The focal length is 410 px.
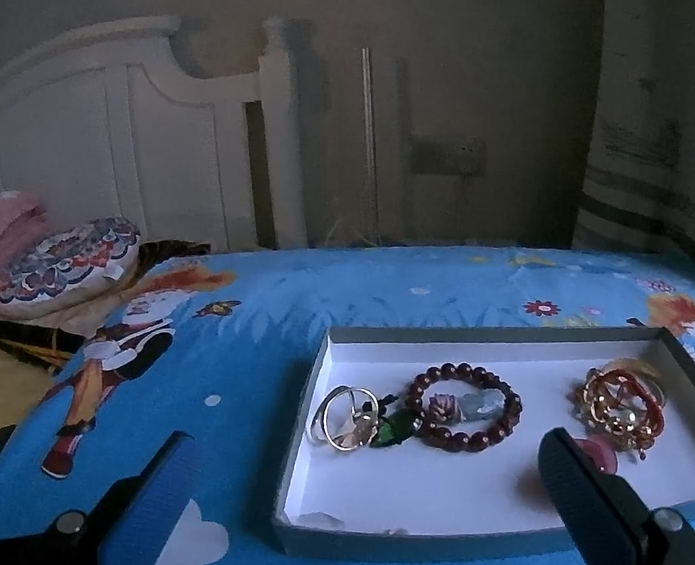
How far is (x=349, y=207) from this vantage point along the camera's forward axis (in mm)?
998

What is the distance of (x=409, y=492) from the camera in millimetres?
208

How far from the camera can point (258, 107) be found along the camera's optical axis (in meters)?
0.90

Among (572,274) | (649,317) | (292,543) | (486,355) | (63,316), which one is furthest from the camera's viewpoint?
(63,316)

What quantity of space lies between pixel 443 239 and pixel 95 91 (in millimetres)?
1022

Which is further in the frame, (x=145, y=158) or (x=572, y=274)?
(x=145, y=158)

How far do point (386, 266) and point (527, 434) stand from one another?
28.8 cm

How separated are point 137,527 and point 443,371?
25.4cm

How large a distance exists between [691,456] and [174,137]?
1117 mm

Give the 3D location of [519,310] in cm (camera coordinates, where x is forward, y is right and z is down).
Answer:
(38.5, 17.1, 2.6)

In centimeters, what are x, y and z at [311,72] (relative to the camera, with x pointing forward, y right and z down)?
(88.1, -9.0, -49.6)

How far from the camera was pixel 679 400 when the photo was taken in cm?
23.3

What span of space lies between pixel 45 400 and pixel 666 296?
2.234ft

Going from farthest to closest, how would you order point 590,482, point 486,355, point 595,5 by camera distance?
point 595,5
point 486,355
point 590,482

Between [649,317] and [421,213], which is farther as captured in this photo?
[421,213]

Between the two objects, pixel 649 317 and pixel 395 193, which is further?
pixel 395 193

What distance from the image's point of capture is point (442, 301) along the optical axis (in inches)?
16.18

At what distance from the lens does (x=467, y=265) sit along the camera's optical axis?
483 mm

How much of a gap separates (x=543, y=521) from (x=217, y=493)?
190 mm

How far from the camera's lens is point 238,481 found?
0.734 ft

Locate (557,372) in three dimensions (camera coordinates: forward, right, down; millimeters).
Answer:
(286, 163, 68)

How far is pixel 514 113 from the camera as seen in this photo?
87.0 cm

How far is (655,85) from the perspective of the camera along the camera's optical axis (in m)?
0.52
